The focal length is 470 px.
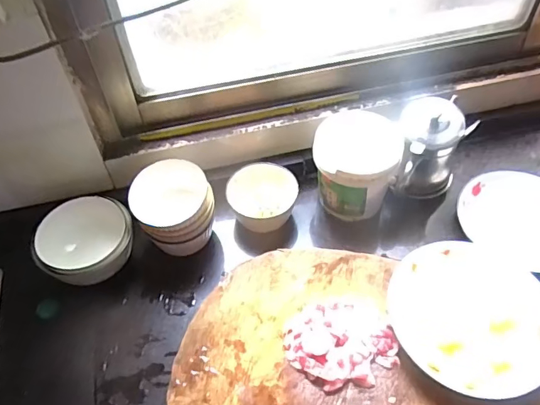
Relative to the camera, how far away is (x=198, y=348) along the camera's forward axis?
547 mm

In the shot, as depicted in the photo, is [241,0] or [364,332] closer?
[364,332]

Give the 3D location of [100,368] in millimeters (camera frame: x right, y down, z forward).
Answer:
(-224, 220, 616)

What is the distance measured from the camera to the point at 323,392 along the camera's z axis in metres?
0.516

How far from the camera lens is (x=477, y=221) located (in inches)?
27.74

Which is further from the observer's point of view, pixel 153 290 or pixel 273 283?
pixel 153 290

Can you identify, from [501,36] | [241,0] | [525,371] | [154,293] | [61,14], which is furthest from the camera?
[241,0]

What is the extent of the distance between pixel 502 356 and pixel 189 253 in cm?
42.7

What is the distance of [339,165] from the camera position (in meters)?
0.671

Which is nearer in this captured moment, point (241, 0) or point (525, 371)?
point (525, 371)

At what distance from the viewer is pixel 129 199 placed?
0.646 m

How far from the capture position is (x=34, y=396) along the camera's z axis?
1.945ft

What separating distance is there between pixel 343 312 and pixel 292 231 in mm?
257

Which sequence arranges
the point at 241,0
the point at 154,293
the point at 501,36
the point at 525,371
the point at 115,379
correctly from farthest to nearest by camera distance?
the point at 241,0 > the point at 501,36 > the point at 154,293 > the point at 115,379 > the point at 525,371

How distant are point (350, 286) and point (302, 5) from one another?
2.148 ft

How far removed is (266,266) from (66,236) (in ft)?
0.998

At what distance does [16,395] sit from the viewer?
23.33 inches

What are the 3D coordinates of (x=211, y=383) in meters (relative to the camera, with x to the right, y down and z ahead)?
(-0.066, 0.203, 0.522)

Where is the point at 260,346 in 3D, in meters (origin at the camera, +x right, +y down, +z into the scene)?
(-0.011, 0.169, 0.548)

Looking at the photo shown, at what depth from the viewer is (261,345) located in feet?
1.800

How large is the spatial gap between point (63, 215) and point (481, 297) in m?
0.580

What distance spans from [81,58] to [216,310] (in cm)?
36.3

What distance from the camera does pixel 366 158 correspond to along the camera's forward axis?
674 mm
